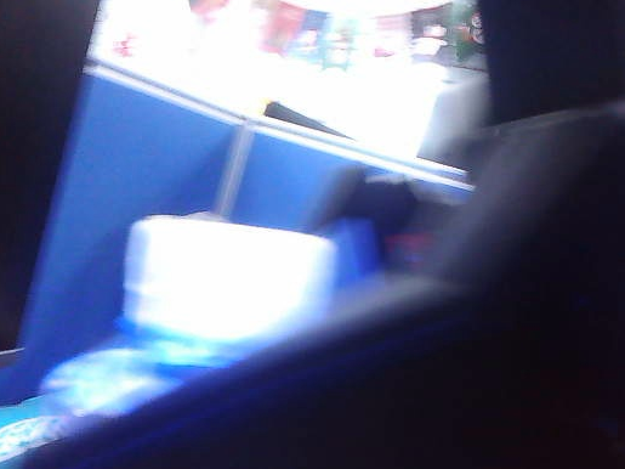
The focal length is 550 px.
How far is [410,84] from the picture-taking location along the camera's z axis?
7.774ft

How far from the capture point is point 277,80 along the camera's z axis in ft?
8.188

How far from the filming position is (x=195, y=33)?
2428 mm

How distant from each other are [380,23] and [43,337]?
7.163ft

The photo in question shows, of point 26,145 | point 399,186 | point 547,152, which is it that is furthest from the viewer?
point 26,145

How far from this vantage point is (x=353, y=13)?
2484 mm

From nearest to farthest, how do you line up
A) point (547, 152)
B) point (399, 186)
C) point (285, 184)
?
1. point (547, 152)
2. point (399, 186)
3. point (285, 184)

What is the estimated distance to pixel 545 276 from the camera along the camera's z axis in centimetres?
7.0

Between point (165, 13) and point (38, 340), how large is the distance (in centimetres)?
206.6

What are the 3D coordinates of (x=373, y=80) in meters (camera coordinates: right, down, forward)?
(0.270, -0.681, 2.473)

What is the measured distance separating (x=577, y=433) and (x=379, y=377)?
26 mm

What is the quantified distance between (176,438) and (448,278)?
0.133 ft

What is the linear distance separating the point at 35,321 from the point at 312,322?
0.665 meters

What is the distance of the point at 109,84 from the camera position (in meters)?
0.629

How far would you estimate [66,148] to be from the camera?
1.559 feet

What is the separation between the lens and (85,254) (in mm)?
673

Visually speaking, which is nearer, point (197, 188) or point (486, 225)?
point (486, 225)

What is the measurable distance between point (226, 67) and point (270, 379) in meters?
2.537

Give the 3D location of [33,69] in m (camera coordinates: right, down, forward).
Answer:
(-0.213, -0.125, 0.430)

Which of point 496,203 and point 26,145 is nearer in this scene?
point 496,203

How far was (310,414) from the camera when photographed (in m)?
0.069

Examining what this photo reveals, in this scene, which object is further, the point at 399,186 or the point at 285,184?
the point at 285,184

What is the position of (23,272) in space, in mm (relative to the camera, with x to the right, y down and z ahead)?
(-245, 33, 472)
